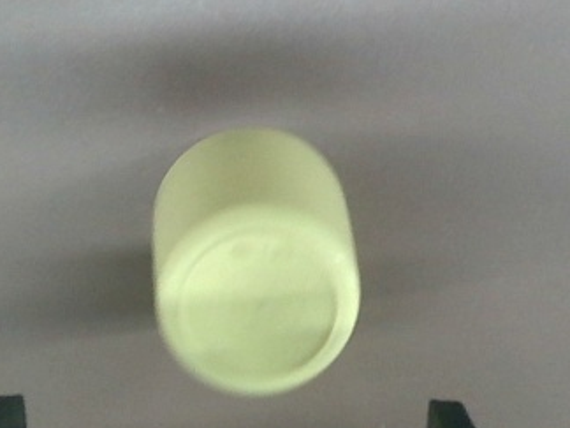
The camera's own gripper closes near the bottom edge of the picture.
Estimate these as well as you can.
Tell me if the tool tip is pointed at the yellow cup @ (257, 280) with no more than 0.051 m of miss.
[A] No [B] Yes
[B] Yes
How far forward of the tool tip is the yellow cup @ (257, 280), along the tool axis?
[A] 0.023 m [B] 0.013 m
[A] 0.023 m
